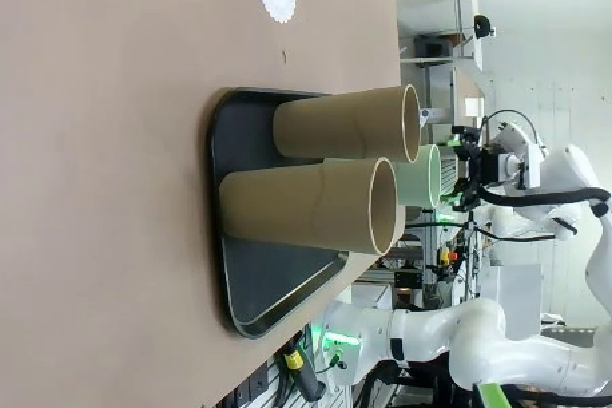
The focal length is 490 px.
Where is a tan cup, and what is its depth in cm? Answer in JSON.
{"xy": [370, 123], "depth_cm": 48.3}
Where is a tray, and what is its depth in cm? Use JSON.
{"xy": [266, 277], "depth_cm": 54.4}
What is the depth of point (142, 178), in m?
0.352
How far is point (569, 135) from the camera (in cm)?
451.5
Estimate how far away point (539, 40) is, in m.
4.356
